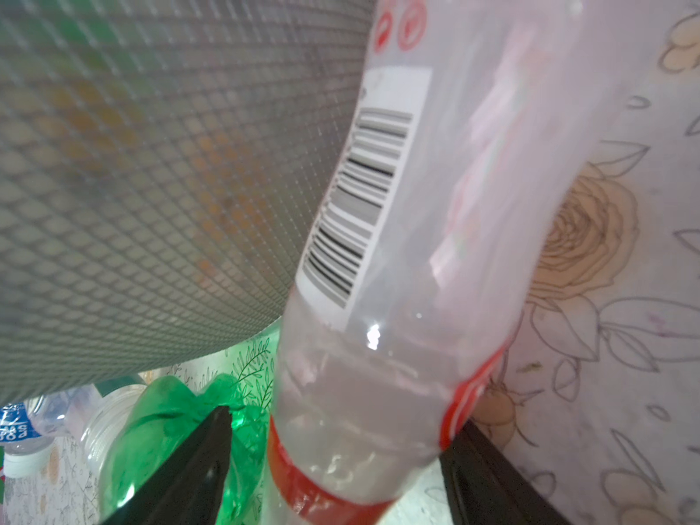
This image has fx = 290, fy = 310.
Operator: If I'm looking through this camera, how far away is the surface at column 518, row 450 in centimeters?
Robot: about 9.0 cm
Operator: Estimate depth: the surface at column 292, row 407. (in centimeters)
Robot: about 7.1 cm
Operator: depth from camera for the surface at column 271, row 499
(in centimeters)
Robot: about 8.5 cm
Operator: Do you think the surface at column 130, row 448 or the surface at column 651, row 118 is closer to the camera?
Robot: the surface at column 651, row 118
